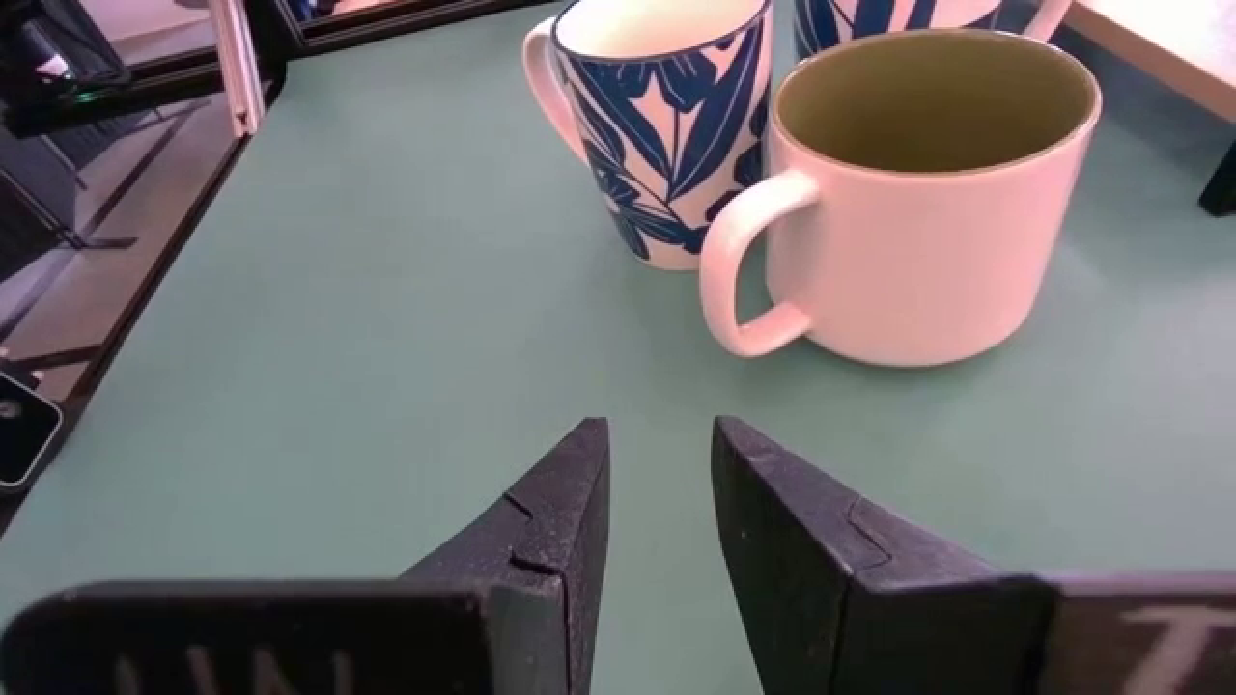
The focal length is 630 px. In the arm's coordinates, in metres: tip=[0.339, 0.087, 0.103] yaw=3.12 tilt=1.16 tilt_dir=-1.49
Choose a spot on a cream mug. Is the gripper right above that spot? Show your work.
Cream mug: at (933, 124)
Where the gripper would land: (733, 663)
Offset right in the picture: about 0.104 m
Offset up in the picture: about 0.168 m
Picture right, in the arm's axes = (cos(yaw), sin(yaw)) = (cos(3.12), sin(3.12)) = (-1.000, 0.022)
Picture up, in the arm's axes = (-sin(yaw), cos(yaw)) = (-0.022, -1.000)
Move = offset right * picture right + offset up * picture up = 0.104 * (-1.000, 0.022) + 0.168 * (-0.022, -1.000) = (-0.108, -0.166) m
Target = tip + move = (0.339, 0.087) + (-0.108, -0.166) = (0.231, -0.079) m
Length of the move = sqrt((-0.108)^2 + (-0.166)^2) = 0.198 m
Lined up (within 0.02 m)? 0.198 >= 0.02, so no
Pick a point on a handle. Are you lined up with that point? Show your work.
Handle: at (786, 192)
Where the gripper would land: (733, 663)
Offset right in the picture: about 0.038 m
Offset up in the picture: about 0.104 m
Picture right, in the arm's axes = (cos(yaw), sin(yaw)) = (cos(3.12), sin(3.12)) = (-1.000, 0.022)
Picture up, in the arm's axes = (-sin(yaw), cos(yaw)) = (-0.022, -1.000)
Move = offset right * picture right + offset up * picture up = 0.038 * (-1.000, 0.022) + 0.104 * (-0.022, -1.000) = (-0.040, -0.103) m
Target = tip + move = (0.339, 0.087) + (-0.040, -0.103) = (0.299, -0.016) m
Length of the move = sqrt((-0.040)^2 + (-0.103)^2) = 0.110 m
Lined up (within 0.02 m)? 0.110 >= 0.02, so no
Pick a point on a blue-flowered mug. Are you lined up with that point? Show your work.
Blue-flowered mug: at (646, 68)
Where the gripper would land: (733, 663)
Offset right in the picture: about 0.001 m
Offset up in the picture: about 0.156 m
Picture right, in the arm's axes = (cos(yaw), sin(yaw)) = (cos(3.12), sin(3.12)) = (-1.000, 0.022)
Picture up, in the arm's axes = (-sin(yaw), cos(yaw)) = (-0.022, -1.000)
Move = offset right * picture right + offset up * picture up = 0.001 * (-1.000, 0.022) + 0.156 * (-0.022, -1.000) = (-0.004, -0.156) m
Target = tip + move = (0.339, 0.087) + (-0.004, -0.156) = (0.335, -0.069) m
Length of the move = sqrt((-0.004)^2 + (-0.156)^2) = 0.156 m
Lined up (within 0.02 m)? 0.156 >= 0.02, so no
